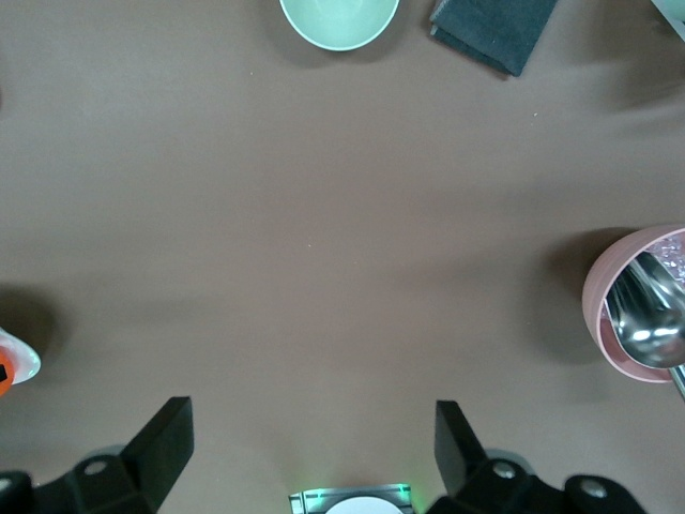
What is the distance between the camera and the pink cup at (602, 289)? 47.6 cm.
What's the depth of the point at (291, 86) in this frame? 47.6 cm.
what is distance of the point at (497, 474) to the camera 10.2 cm.
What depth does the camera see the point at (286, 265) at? 54.5 cm.
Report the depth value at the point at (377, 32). 42.2 cm.
